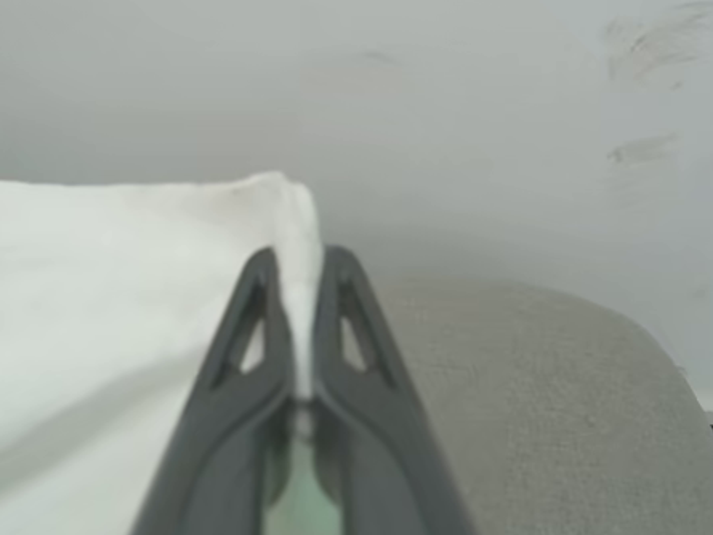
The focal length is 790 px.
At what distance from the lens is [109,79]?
1.785 feet

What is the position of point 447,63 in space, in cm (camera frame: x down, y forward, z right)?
(-14.1, 53.7, 6.2)

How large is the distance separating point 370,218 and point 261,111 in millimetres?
130

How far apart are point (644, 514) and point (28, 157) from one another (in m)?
0.490

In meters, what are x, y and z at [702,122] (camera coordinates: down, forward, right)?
(-0.104, 0.570, 0.245)

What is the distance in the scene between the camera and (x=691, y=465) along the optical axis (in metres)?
0.441

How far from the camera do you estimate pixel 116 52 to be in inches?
20.85

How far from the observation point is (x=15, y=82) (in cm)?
54.5

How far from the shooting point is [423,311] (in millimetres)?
474

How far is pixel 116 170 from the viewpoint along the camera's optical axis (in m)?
0.602

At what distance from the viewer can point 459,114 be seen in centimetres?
56.6

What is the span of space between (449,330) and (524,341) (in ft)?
0.151

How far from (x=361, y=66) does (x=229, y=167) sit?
5.21 inches

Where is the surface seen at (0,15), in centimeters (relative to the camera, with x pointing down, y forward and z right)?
(-17.3, 50.9, -24.4)

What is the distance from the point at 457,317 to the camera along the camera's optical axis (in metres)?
0.475

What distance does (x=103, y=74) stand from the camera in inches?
21.34

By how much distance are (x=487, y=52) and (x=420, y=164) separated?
101mm
